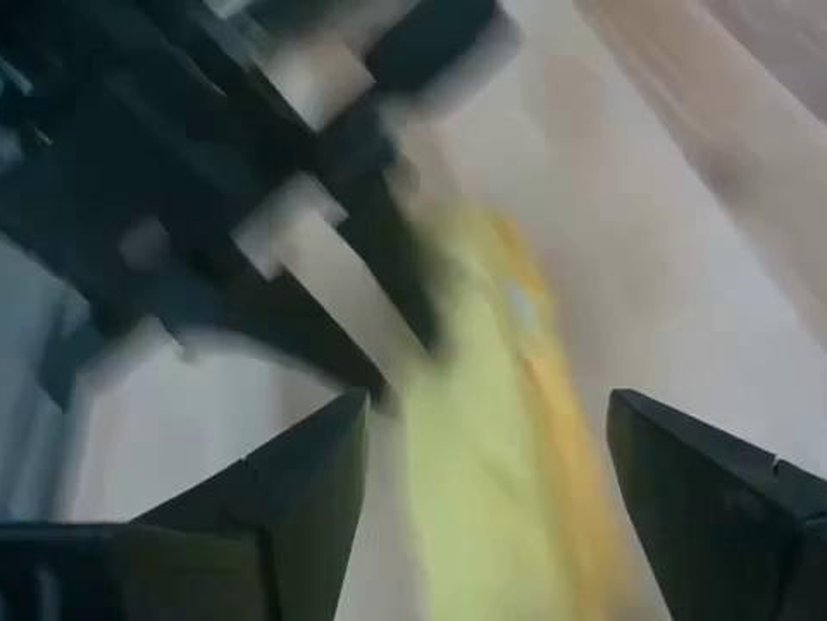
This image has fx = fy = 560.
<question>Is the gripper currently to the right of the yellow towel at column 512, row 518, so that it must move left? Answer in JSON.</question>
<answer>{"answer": false}</answer>
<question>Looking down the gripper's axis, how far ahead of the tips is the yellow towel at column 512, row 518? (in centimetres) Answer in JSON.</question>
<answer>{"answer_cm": 3.9}</answer>
